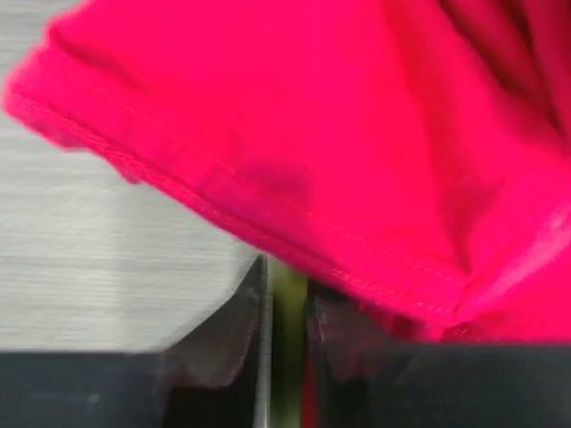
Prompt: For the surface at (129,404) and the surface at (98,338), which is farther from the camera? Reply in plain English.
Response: Between the surface at (129,404) and the surface at (98,338), the one lying at greater depth is the surface at (98,338).

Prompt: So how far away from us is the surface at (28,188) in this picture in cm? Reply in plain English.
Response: Seen from the camera, the surface at (28,188) lies at a depth of 27.1 centimetres.

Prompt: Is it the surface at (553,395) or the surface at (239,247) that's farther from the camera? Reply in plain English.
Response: From the camera's viewpoint, the farther of the surface at (553,395) and the surface at (239,247) is the surface at (239,247).

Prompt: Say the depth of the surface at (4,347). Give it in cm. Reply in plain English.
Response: The distance from the camera to the surface at (4,347) is 29.8 centimetres.

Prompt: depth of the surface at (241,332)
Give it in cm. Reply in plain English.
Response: The distance between the lens and the surface at (241,332) is 9.2 centimetres.

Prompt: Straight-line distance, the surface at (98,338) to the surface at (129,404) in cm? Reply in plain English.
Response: The actual distance between the surface at (98,338) and the surface at (129,404) is close to 29.2 centimetres.

